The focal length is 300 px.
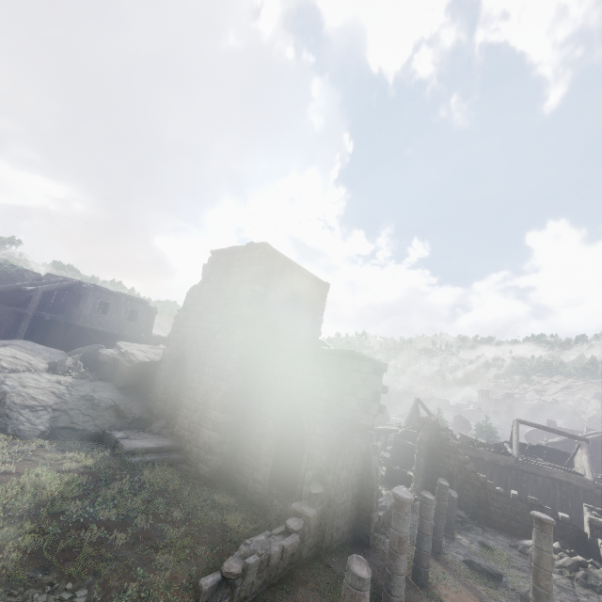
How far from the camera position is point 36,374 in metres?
13.9

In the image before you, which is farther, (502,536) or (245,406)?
(502,536)

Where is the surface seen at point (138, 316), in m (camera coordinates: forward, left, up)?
(25.25, 13.61, -1.30)

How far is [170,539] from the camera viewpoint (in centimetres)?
798

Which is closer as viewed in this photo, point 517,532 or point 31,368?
point 31,368

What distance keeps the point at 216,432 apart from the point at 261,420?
190 cm

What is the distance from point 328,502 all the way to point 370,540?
3.60 metres

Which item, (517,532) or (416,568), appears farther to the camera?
(517,532)

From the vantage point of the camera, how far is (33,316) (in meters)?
22.6

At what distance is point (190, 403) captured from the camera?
14.0 meters

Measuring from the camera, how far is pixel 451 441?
22.0 metres

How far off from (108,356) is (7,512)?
10726 millimetres

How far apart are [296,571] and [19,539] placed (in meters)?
6.76

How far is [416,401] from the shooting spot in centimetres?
3359

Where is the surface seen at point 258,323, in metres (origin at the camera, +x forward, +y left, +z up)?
(14.14, 2.01, -1.04)

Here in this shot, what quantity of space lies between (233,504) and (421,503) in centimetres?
711

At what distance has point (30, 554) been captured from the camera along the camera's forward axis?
6.29 m

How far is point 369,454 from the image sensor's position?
12773 mm

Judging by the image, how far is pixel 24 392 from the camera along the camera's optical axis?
12.1m

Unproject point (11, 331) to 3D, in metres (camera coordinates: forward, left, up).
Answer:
(22.12, 21.26, -2.25)

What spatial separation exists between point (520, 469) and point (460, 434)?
10.9m

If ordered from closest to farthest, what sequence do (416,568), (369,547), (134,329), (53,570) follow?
(53,570) < (416,568) < (369,547) < (134,329)

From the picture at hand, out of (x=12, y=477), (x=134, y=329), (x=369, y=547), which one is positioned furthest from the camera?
(x=134, y=329)
